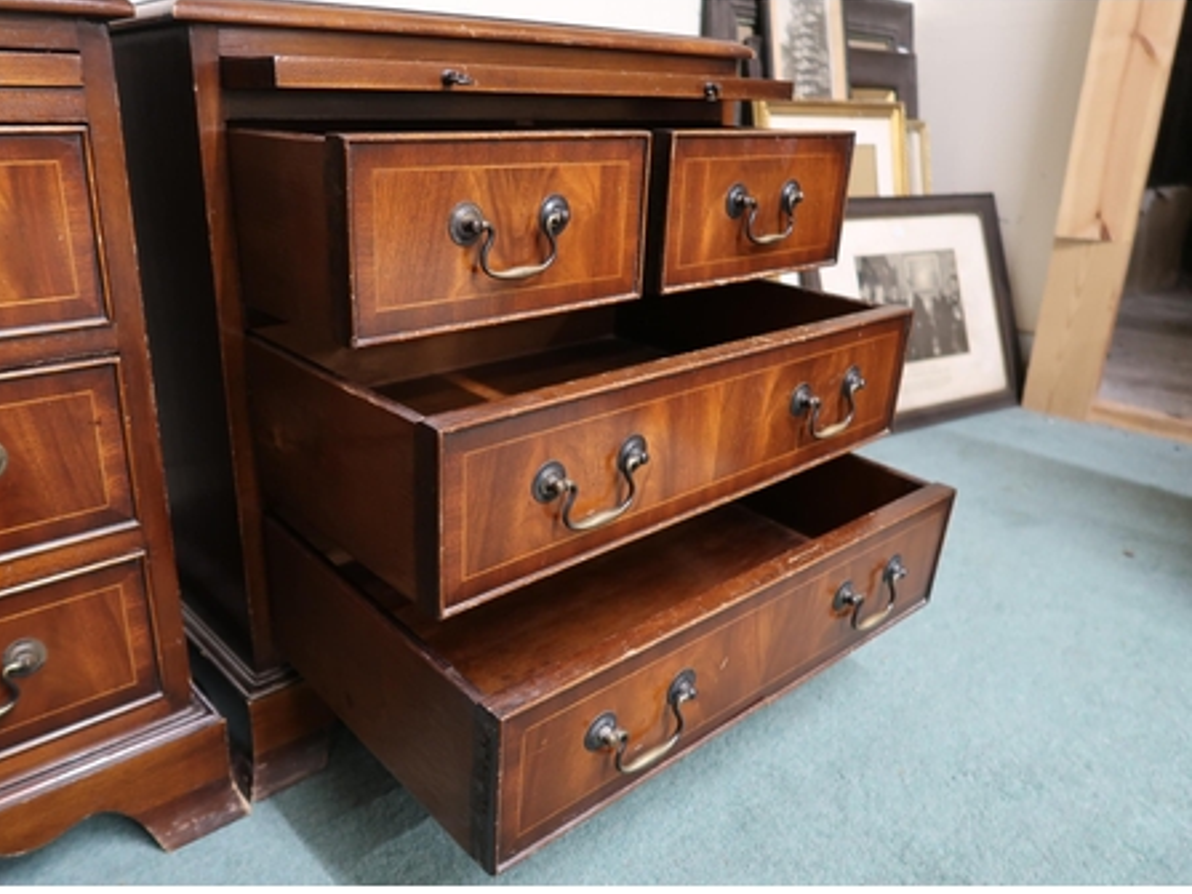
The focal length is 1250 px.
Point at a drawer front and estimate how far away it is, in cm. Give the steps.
Pixel: (670, 457)
Edges: (441, 532), (900, 361)
Apparent size = sqrt((900 - 441)^2 + (532 - 361)^2) = 490 px
Real size ≈ 43.7 cm
Distance = focal length * real size / apparent size = 1250 * 43.7 / 490 = 111.5 cm
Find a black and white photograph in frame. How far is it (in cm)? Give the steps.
Pixel: (937, 297)
Edges: (892, 198), (985, 409)
Apparent size = sqrt((985 - 892)^2 + (409 - 198)^2) = 231 px
Real size ≈ 43.9 cm
Distance = focal length * real size / apparent size = 1250 * 43.9 / 231 = 237.6 cm
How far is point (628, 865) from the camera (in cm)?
118.9
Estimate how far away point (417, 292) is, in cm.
102.3
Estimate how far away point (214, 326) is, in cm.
114.9
